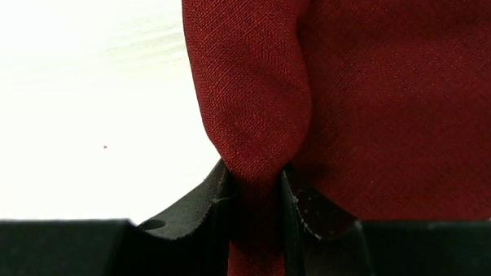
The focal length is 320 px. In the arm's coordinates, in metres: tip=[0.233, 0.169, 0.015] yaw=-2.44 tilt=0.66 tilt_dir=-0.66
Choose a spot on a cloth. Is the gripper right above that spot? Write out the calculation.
Cloth: at (355, 50)
Where the gripper would land: (255, 166)
Offset right in the picture ≈ 0.042 m
Offset up in the picture ≈ 0.053 m
Picture right, in the arm's axes = (cos(yaw), sin(yaw)) = (cos(-2.44), sin(-2.44)) = (-0.764, -0.645)
Picture up, in the arm's axes = (-sin(yaw), cos(yaw)) = (0.645, -0.764)
Move = offset right · picture right + offset up · picture up = 0.042 · (-0.764, -0.645) + 0.053 · (0.645, -0.764) = (0.002, -0.068) m
Target = tip + move = (0.233, 0.169) + (0.002, -0.068) = (0.235, 0.101) m
Distance to move = √(0.002² + (-0.068)²) = 0.068 m
Lined up (within 0.02 m)? 0.068 ≥ 0.02, so no
